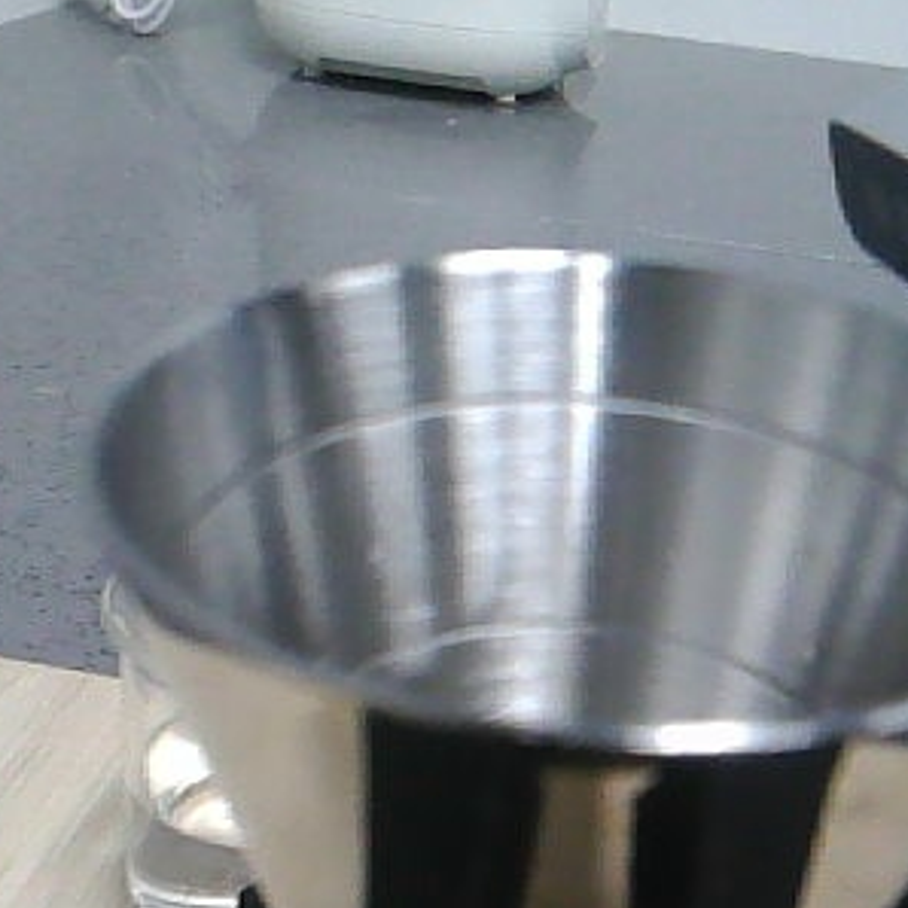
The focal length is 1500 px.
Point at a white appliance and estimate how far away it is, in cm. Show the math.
Location: (437, 16)
Endpoints: (269, 36), (601, 36)
Apparent size = 601 − 269 = 332 px
True size ≈ 19.7 cm
Distance = focal length × true size / apparent size = 1500 × 19.7 / 332 = 89.0 cm
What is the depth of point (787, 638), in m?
0.108
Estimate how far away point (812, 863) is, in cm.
6.8
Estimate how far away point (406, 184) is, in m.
0.719
